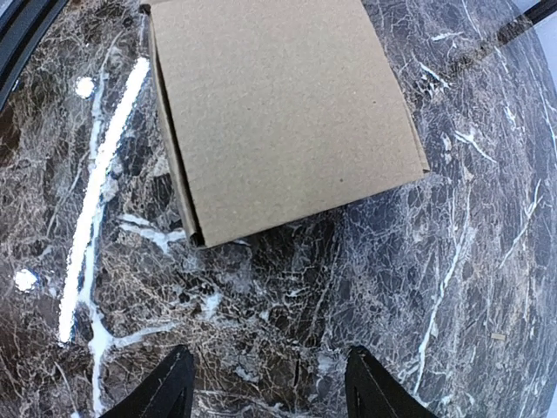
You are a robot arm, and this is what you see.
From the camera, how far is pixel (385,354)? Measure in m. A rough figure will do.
0.18 metres

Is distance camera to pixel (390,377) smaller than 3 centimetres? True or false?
false

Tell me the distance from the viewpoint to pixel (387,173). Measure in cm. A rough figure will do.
12 centimetres

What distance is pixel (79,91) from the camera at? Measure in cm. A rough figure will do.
15 centimetres

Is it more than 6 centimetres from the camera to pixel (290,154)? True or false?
true

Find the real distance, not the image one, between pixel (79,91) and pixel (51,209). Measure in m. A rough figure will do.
0.07 metres

